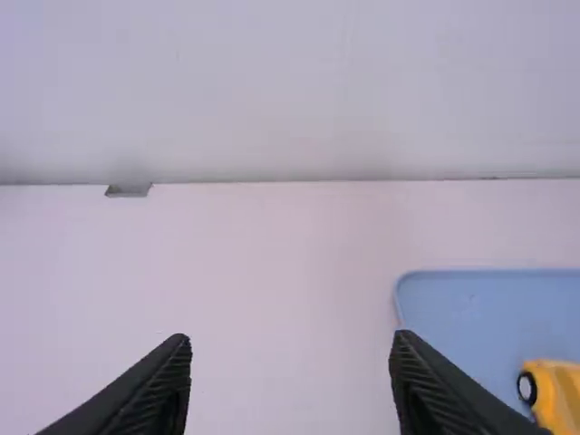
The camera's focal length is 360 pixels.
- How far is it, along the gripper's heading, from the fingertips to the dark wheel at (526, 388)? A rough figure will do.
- 16 cm.
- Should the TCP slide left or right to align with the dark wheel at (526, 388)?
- Right.
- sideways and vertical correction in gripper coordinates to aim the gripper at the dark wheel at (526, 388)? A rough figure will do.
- 22 cm right, then 21 cm down.
